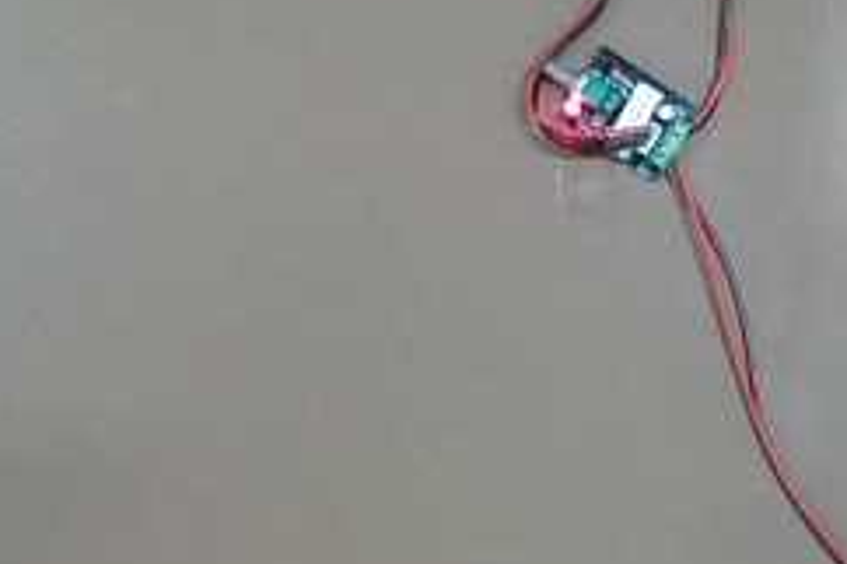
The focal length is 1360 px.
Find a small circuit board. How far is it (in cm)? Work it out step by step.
Location: (614, 96)
Opposite edges: (575, 77), (677, 145)
Apparent size = sqrt((677 - 575)^2 + (145 - 77)^2) = 123 px
True size ≈ 5.0 cm
Depth = focal length * true size / apparent size = 1360 * 5.0 / 123 = 55.3 cm
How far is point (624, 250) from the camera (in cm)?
57.0
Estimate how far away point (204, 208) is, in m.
0.565
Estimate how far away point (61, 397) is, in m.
0.573
